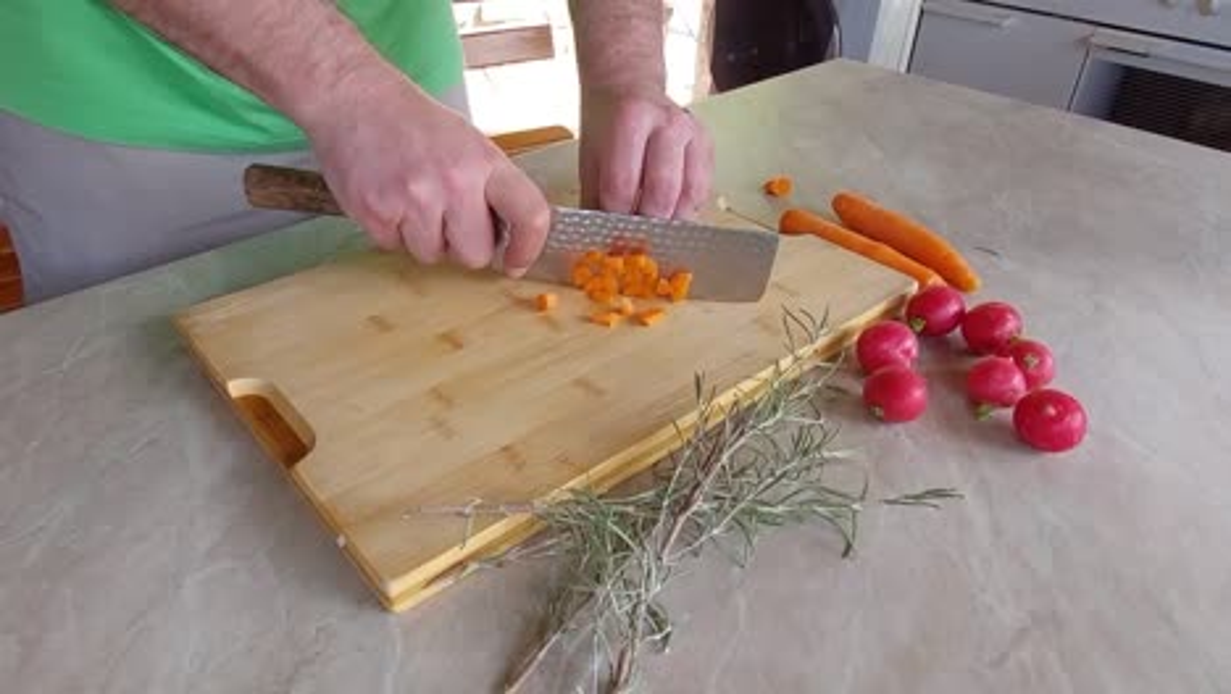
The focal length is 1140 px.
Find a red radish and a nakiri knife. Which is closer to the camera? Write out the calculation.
Red radish: at (1050, 421), depth ~ 55.0 cm
Nakiri knife: at (582, 232), depth ~ 63.0 cm
Depths: 55.0 < 63.0
Answer: red radish
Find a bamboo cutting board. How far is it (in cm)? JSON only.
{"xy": [482, 387], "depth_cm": 56.6}
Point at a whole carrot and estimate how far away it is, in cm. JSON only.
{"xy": [856, 245], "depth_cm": 70.8}
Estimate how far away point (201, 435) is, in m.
0.555
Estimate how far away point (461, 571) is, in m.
0.491
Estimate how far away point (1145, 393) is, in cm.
60.7
